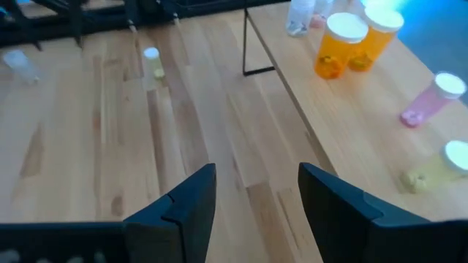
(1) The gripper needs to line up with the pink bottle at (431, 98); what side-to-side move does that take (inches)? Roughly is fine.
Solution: Right: 7in.
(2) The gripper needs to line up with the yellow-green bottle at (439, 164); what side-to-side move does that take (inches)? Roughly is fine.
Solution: Right: 6in.
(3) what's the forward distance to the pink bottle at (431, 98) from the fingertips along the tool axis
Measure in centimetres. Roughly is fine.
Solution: About 13cm.
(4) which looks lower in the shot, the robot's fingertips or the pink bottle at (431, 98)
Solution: The robot's fingertips.
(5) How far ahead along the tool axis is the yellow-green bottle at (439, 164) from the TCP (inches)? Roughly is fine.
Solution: About 3in.
